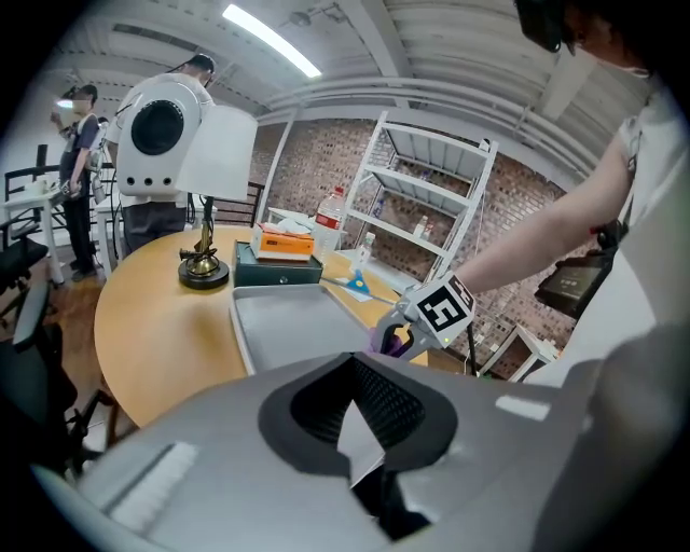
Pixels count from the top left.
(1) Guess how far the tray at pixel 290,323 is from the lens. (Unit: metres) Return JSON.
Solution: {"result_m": 0.305}
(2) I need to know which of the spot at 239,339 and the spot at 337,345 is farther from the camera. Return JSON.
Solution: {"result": "spot at 337,345"}
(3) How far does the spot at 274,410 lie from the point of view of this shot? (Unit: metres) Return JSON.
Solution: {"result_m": 0.047}
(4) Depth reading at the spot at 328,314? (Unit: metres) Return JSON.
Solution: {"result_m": 0.377}
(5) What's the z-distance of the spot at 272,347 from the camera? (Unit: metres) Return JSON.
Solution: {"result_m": 0.243}
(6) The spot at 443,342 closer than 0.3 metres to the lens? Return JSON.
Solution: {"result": true}
